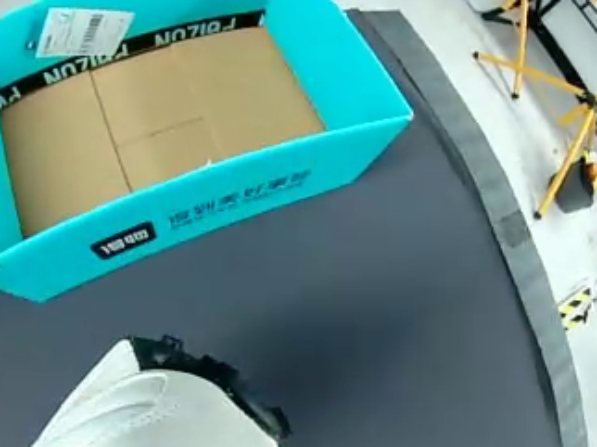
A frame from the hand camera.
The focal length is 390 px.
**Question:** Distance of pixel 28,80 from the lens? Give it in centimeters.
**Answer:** 39.1 cm

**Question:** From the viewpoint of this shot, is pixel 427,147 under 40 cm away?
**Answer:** no

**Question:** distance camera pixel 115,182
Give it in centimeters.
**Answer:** 41.1 cm

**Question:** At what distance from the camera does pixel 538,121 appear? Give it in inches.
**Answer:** 74.3 in

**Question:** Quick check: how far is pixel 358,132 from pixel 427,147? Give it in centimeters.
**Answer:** 25.4 cm

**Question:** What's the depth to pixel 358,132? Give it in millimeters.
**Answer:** 334 mm

